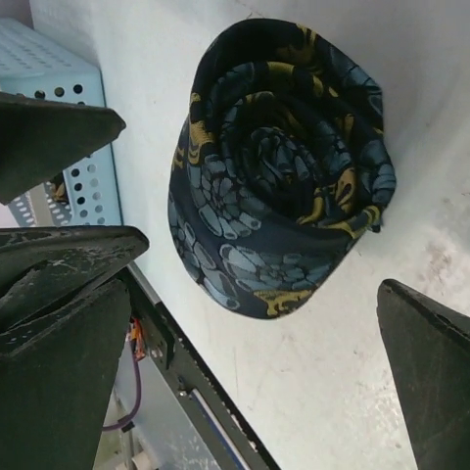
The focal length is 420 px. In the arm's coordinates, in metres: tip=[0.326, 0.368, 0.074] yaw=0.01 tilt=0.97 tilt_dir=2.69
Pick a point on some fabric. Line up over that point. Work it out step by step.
Fabric: at (282, 185)
Going straight down, the gripper lands at: (251, 286)
Error right in the image ≈ -0.017 m, after correcting for the viewing angle (in raw pixels, the point is right of the landing spot)
Error up in the image ≈ 0.025 m
Image right, in the arm's axes = (cos(yaw), sin(yaw)) = (cos(0.01), sin(0.01)) = (1.000, 0.010)
Image up, in the arm's axes = (-sin(yaw), cos(yaw)) = (-0.010, 1.000)
Move = error right · image right + error up · image up = -0.017 · (1.000, 0.010) + 0.025 · (-0.010, 1.000) = (-0.017, 0.025) m
New position = tip + move = (0.326, 0.368) + (-0.017, 0.025) = (0.309, 0.393) m
Length of the move = √((-0.017)² + 0.025²) = 0.030 m
Already lined up (within 0.02 m)? 0.030 ≥ 0.02, so no
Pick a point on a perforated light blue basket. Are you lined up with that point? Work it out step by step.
Perforated light blue basket: at (37, 70)
Going straight down, the gripper lands at: (251, 286)
Error right in the image ≈ -0.284 m
Error up in the image ≈ 0.044 m
Image right, in the arm's axes = (cos(yaw), sin(yaw)) = (cos(0.01), sin(0.01)) = (1.000, 0.010)
Image up, in the arm's axes = (-sin(yaw), cos(yaw)) = (-0.010, 1.000)
Move = error right · image right + error up · image up = -0.284 · (1.000, 0.010) + 0.044 · (-0.010, 1.000) = (-0.284, 0.041) m
New position = tip + move = (0.326, 0.368) + (-0.284, 0.041) = (0.042, 0.409) m
Length of the move = √((-0.284)² + 0.041²) = 0.287 m
Lined up (within 0.02 m)? 0.287 ≥ 0.02, so no
